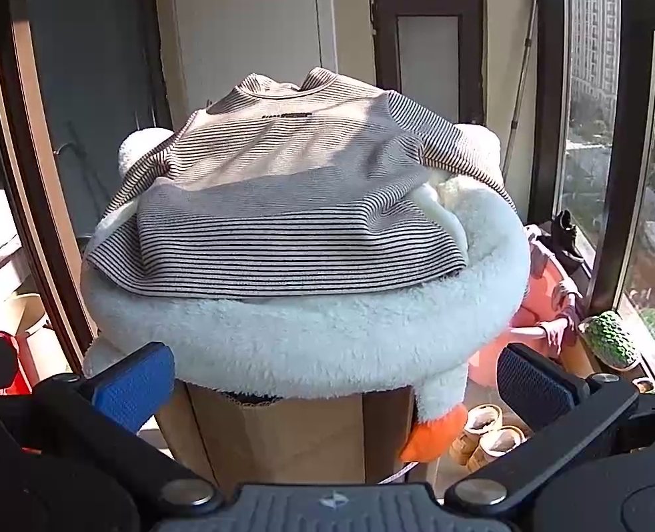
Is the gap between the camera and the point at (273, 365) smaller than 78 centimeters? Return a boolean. True
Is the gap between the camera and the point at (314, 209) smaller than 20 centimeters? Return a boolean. False
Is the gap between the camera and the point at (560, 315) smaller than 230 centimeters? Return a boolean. True
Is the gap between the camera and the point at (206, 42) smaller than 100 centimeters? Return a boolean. False
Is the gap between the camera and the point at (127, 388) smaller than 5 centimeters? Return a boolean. False
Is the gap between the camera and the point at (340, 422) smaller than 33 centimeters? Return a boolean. False
